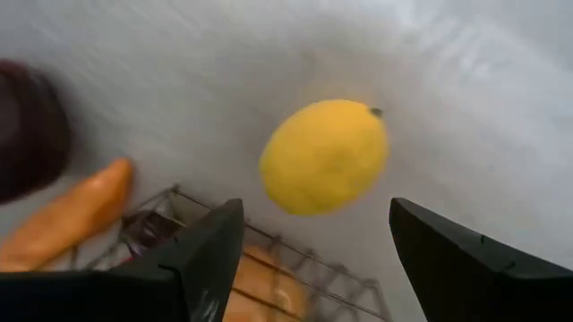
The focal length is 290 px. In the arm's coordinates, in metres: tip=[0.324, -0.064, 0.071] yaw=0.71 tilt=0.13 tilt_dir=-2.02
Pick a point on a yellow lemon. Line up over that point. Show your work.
Yellow lemon: at (325, 153)
Spot straight below the gripper: (320, 176)
Gap right in the image ≈ 0.002 m
Gap up in the image ≈ 0.011 m
Image right, in the arm's axes = (cos(yaw), sin(yaw)) = (cos(0.71), sin(0.71)) = (0.758, 0.652)
Image up, in the arm's axes = (-sin(yaw), cos(yaw)) = (-0.652, 0.758)
Move = gap right * image right + gap up * image up = 0.002 * (0.758, 0.652) + 0.011 * (-0.652, 0.758) = (-0.006, 0.010) m
Target = tip + move = (0.324, -0.064) + (-0.006, 0.010) = (0.318, -0.054) m
Length of the move = sqrt((-0.006)^2 + 0.010^2) = 0.012 m
Lined up before moving (within 0.02 m)? 0.012 < 0.02, so yes
